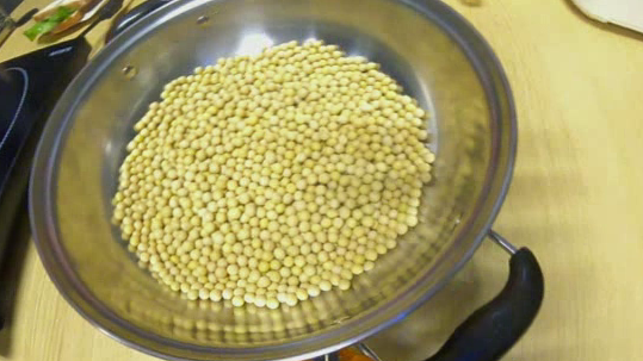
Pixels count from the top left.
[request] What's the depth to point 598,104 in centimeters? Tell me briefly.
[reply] 24.7 cm from the camera.
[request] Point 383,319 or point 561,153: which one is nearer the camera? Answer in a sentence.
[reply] Point 383,319 is closest.
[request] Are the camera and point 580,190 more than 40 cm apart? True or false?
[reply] false
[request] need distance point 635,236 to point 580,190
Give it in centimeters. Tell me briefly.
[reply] 5.4 cm or so.
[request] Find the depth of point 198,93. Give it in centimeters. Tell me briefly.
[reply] Looks like 23.0 cm.
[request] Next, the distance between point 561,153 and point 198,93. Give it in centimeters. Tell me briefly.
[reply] About 23.7 cm apart.
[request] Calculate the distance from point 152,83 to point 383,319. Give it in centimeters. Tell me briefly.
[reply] roughly 21.5 cm
